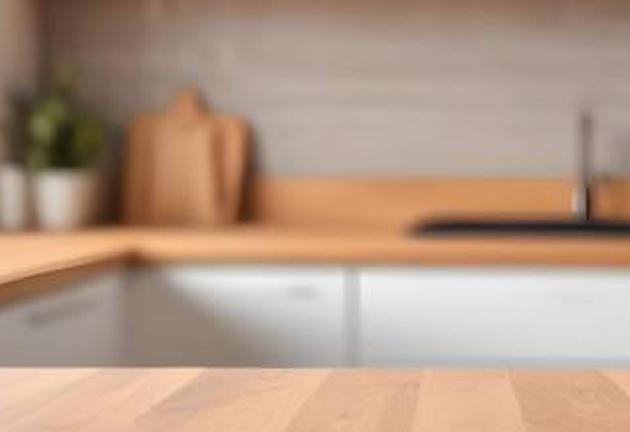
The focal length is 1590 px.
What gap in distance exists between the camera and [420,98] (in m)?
4.18

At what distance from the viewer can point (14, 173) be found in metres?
3.94

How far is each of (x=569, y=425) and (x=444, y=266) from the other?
89.0 inches

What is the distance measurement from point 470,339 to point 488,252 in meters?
0.19

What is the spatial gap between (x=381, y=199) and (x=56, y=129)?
847 millimetres

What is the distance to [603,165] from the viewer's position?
4132mm

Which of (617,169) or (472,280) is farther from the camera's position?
(617,169)

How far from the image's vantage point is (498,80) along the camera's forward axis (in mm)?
4153

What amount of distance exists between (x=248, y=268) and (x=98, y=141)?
75cm

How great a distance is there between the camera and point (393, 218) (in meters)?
4.17

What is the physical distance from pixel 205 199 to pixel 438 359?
984 millimetres

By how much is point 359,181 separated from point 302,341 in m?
0.82

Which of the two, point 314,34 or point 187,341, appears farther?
point 314,34

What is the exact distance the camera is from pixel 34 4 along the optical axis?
4243 millimetres

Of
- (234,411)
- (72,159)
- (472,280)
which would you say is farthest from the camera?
(72,159)

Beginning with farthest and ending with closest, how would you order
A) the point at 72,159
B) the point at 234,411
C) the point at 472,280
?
the point at 72,159, the point at 472,280, the point at 234,411

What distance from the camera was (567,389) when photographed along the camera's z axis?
134cm

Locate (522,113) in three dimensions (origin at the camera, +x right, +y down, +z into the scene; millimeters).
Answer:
(542, -267, 4154)

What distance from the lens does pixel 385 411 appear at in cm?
122

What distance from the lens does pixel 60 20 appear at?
428 cm

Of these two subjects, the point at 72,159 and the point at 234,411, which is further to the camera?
the point at 72,159

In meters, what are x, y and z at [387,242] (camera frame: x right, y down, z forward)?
(0.16, 0.06, 3.47)

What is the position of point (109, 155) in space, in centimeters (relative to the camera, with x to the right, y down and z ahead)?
(-54, -16, 429)
